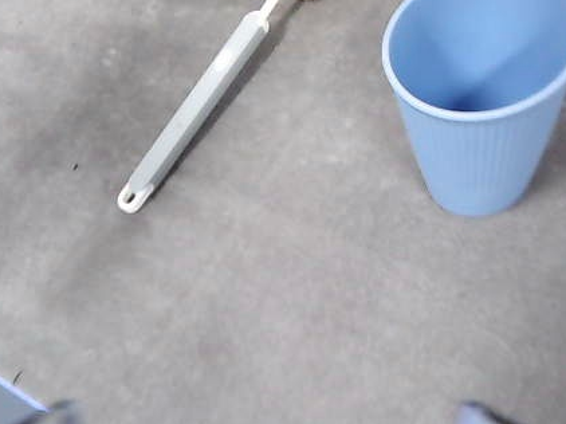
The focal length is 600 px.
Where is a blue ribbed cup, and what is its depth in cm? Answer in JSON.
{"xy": [482, 53], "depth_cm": 30.5}
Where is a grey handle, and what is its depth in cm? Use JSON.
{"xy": [250, 32], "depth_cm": 41.6}
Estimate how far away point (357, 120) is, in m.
0.388
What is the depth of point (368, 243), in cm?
35.4
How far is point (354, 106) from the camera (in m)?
0.393
